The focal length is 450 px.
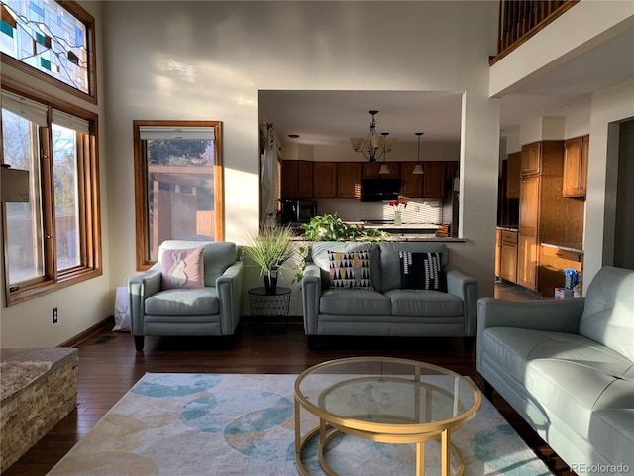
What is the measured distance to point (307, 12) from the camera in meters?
4.40

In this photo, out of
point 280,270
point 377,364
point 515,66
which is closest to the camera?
point 377,364

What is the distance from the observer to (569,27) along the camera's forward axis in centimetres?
313

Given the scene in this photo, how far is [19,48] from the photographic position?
3.25 meters

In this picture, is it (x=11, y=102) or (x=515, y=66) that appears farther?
(x=515, y=66)

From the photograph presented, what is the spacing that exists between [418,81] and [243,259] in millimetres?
2485

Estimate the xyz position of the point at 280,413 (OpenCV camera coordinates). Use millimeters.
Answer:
(-211, 1023, 2648)

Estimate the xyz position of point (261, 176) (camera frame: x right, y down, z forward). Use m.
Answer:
(-0.63, -0.70, 5.09)

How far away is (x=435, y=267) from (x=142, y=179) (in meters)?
3.00

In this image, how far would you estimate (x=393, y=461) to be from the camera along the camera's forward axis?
215 centimetres

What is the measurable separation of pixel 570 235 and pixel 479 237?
2.33 m

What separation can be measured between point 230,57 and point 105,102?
4.33ft

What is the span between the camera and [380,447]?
7.44 ft

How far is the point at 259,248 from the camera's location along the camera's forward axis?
13.8 ft

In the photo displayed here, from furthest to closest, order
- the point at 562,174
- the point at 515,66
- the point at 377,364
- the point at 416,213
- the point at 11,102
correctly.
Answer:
1. the point at 416,213
2. the point at 562,174
3. the point at 515,66
4. the point at 11,102
5. the point at 377,364

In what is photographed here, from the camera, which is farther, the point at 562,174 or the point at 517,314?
the point at 562,174

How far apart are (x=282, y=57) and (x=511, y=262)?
4.57 metres

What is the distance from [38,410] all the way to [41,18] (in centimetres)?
294

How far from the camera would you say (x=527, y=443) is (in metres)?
2.35

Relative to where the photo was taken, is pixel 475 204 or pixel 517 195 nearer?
pixel 475 204

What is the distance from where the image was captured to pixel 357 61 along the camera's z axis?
4457mm

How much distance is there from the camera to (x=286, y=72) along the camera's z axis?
176 inches

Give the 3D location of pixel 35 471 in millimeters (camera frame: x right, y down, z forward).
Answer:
(-1308, 1083, 2102)
